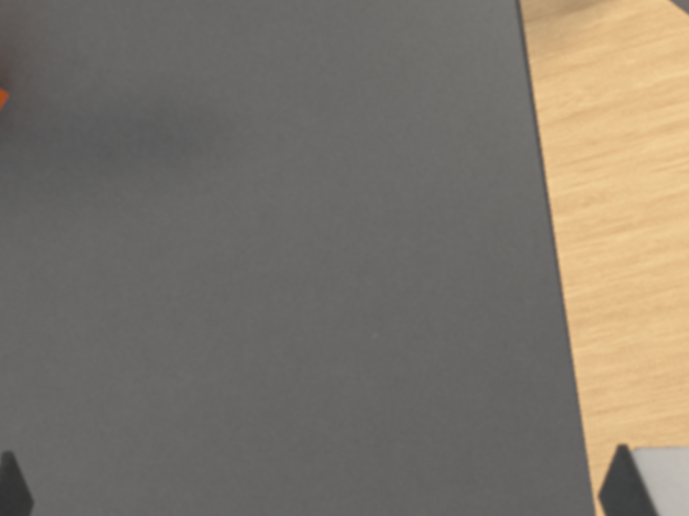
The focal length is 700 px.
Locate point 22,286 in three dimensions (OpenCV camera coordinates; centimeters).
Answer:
(-12.3, 1.1, 26.3)

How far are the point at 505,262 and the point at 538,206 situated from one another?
0.026m

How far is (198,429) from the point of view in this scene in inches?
12.58

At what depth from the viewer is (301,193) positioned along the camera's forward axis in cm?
24.3

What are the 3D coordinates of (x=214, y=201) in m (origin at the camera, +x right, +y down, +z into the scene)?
(-0.046, -0.020, 0.243)

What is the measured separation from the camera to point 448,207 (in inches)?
9.86

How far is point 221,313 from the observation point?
0.276m

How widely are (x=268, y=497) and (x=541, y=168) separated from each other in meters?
0.215

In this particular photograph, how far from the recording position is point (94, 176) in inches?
9.23

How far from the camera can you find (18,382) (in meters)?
0.295

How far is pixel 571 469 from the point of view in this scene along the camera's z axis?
0.350m

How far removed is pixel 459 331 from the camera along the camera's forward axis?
0.288 metres

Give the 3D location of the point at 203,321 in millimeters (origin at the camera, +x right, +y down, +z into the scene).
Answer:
(-56, 25, 278)

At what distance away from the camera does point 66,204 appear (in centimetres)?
24.1
